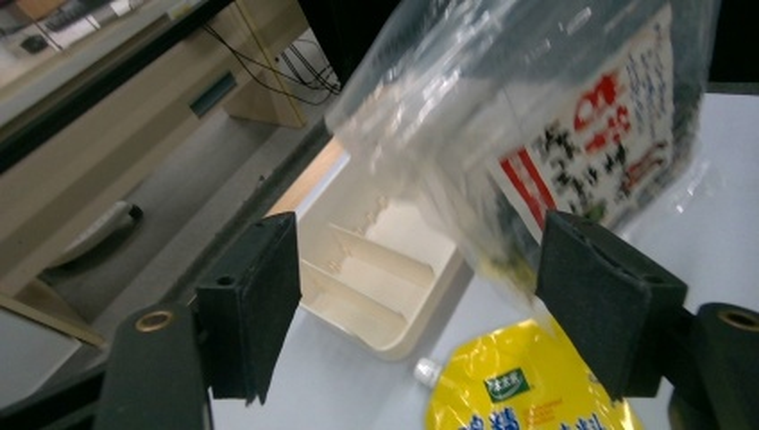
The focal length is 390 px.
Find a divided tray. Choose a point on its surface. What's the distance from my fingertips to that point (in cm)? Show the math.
Where the fingertips would meet: pixel (413, 240), depth ≈ 11.4 cm
Divided tray: pixel (376, 276), depth ≈ 41.6 cm
Ahead = object depth - fingertip depth = 41.6 - 11.4 = 30.2 cm
Right of the fingertips ≈ -1.3 cm
Down from the fingertips ≈ 5.8 cm
Distance = √(ahead² + right² + down²) = √(30.2² + (-1.3)² + 5.8²) = 30.8 cm
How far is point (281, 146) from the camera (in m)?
1.75
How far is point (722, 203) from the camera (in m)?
0.36
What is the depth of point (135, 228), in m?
1.69
